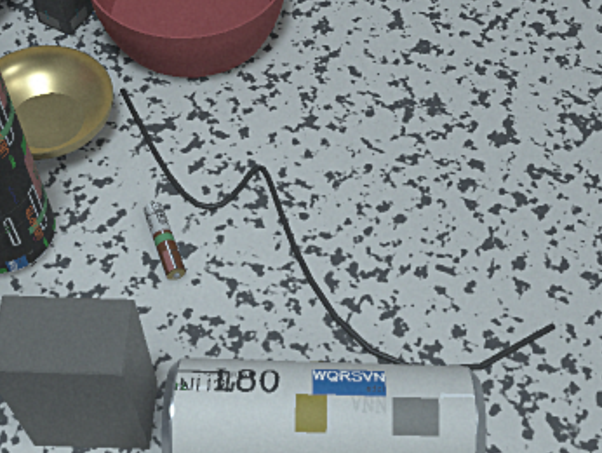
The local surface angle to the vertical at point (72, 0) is 0 degrees.
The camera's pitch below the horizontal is 56 degrees.
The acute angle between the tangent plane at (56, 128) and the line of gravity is 90 degrees.
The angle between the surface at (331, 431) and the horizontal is 28 degrees.
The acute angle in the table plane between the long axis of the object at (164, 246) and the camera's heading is 22 degrees.
